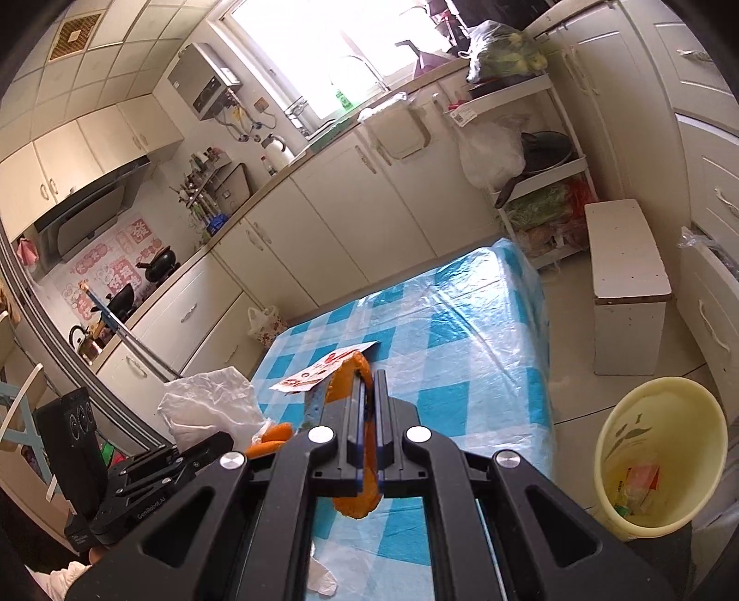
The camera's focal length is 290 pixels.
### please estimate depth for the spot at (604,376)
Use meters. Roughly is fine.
0.49 meters.

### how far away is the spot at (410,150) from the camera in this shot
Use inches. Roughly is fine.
33 inches.

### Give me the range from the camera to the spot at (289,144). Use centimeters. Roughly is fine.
148 centimeters.

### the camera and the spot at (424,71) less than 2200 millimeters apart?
Yes.

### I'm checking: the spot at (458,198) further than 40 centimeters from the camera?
Yes.

